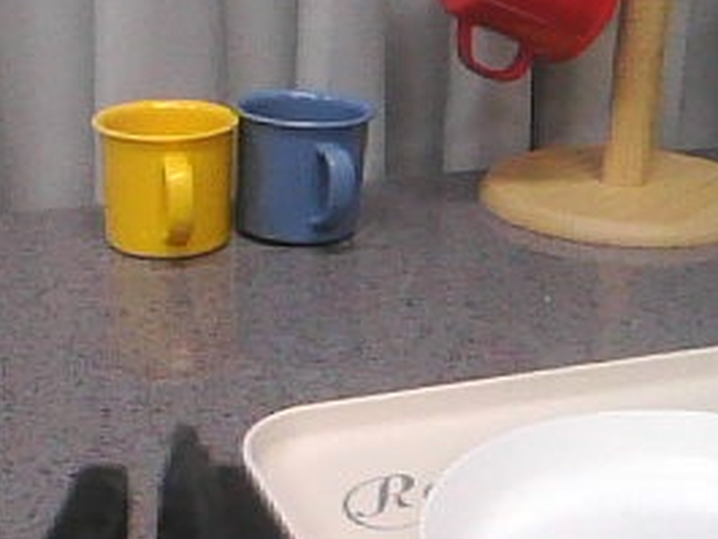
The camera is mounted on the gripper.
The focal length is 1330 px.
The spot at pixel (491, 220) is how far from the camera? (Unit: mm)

approximately 763 millimeters

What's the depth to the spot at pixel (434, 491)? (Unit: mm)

approximately 435 millimeters

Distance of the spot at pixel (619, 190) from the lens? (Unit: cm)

approximately 78.2 centimeters

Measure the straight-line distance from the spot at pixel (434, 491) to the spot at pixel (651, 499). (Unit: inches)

approximately 3.3 inches

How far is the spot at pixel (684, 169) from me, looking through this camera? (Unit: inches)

approximately 32.5 inches

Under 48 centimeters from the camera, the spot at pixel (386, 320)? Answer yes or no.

no

